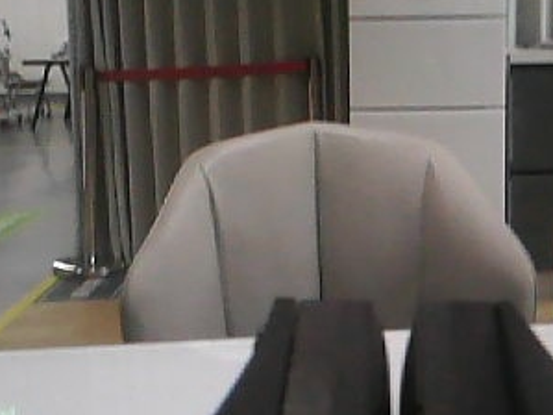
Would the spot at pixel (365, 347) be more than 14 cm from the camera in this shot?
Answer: no
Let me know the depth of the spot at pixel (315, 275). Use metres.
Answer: 1.203 m
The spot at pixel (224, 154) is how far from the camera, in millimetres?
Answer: 1203 mm
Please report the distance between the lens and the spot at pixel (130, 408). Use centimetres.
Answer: 75.6 cm
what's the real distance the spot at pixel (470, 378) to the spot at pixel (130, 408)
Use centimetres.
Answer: 68.5 cm
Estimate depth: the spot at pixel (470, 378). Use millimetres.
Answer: 99 mm
